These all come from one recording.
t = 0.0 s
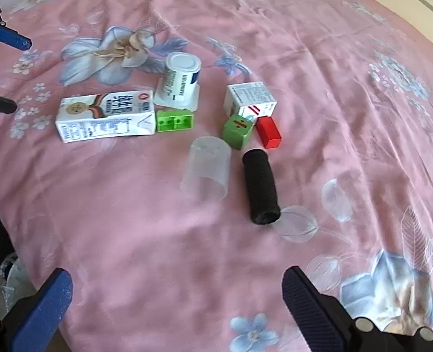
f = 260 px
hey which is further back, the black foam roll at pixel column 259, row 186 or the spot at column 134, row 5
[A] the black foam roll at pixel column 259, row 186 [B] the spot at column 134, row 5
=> [B]
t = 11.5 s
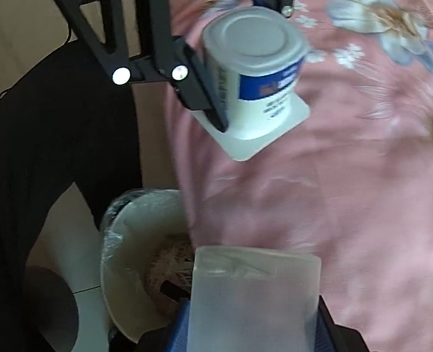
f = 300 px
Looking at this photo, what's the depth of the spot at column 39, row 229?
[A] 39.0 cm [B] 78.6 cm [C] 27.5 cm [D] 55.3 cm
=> [A]
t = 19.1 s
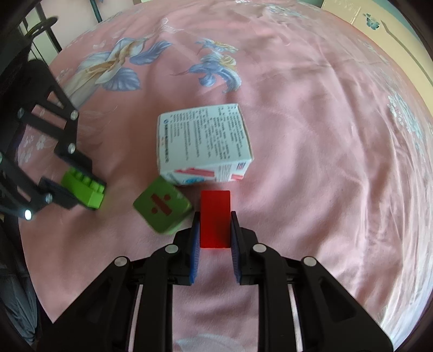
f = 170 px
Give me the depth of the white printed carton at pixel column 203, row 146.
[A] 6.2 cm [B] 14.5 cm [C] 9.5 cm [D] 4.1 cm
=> [C]
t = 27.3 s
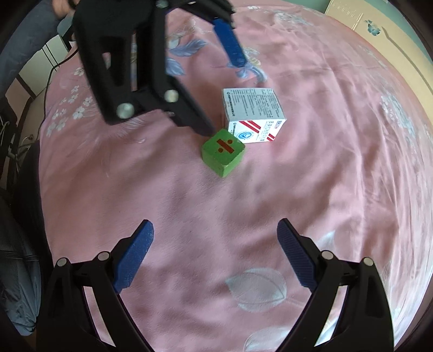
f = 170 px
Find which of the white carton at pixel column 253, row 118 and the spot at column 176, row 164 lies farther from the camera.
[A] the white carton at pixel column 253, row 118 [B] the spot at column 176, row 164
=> [B]
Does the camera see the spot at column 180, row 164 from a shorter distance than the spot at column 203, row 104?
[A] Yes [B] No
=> [A]
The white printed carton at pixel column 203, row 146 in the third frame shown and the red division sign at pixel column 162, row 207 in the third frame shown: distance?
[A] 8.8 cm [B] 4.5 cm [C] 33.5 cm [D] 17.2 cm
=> [B]
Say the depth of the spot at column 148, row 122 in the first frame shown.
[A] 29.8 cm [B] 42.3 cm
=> [A]
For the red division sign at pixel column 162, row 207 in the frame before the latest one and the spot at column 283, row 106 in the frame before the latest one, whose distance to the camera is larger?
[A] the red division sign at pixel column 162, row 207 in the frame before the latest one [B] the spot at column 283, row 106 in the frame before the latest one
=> [B]
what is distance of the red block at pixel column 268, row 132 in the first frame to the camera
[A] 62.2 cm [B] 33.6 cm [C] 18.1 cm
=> [B]
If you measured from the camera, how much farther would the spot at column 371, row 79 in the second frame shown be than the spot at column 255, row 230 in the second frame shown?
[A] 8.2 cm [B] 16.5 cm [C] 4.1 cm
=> [C]
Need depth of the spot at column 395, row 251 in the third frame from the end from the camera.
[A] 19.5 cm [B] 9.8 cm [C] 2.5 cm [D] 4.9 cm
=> [A]
